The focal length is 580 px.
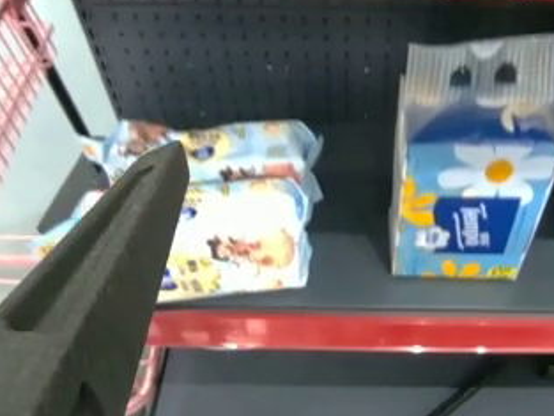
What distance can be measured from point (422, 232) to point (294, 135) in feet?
0.563

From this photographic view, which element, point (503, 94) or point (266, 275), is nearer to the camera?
point (503, 94)

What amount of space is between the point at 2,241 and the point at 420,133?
3.303 ft

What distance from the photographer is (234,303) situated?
24.51 inches

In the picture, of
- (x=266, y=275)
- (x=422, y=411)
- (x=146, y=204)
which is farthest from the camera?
(x=422, y=411)

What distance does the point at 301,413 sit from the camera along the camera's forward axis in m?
0.952

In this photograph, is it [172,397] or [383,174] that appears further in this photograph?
[172,397]

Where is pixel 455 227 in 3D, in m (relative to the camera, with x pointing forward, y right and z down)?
(0.541, 0.171, 0.019)

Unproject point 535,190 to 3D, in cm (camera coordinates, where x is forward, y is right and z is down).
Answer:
(49.0, 22.8, -1.5)

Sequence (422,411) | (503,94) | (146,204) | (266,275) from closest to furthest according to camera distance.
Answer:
(146,204) < (503,94) < (266,275) < (422,411)

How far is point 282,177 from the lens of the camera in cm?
60.0

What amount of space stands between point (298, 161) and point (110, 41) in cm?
29.7

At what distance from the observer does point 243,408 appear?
97.0cm

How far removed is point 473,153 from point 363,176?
26.2 centimetres

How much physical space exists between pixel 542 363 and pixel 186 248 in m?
0.668

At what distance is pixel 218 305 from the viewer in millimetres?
623

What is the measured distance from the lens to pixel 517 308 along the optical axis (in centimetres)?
58.4

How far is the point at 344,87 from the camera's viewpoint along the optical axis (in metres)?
0.740

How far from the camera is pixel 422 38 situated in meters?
0.667

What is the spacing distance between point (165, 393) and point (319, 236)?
1.577ft

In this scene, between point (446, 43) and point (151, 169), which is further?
point (446, 43)

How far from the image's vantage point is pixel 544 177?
1.566 feet

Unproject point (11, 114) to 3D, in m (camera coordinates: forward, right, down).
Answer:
(0.650, -0.270, -0.098)
